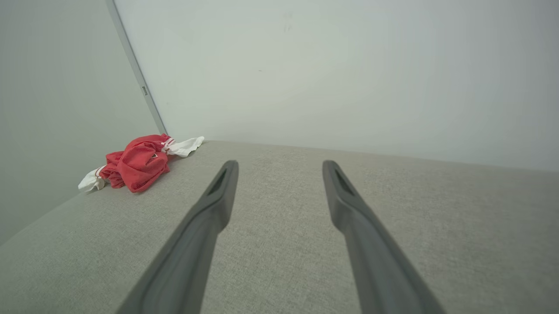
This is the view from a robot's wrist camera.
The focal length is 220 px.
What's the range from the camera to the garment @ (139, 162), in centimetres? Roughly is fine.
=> 40 centimetres
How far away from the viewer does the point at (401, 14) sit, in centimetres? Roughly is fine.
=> 41 centimetres
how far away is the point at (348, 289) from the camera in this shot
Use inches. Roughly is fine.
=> 7 inches
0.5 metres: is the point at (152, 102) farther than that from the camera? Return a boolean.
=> True
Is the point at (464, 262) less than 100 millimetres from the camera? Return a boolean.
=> False
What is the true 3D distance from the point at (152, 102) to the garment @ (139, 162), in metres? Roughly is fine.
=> 0.68 metres
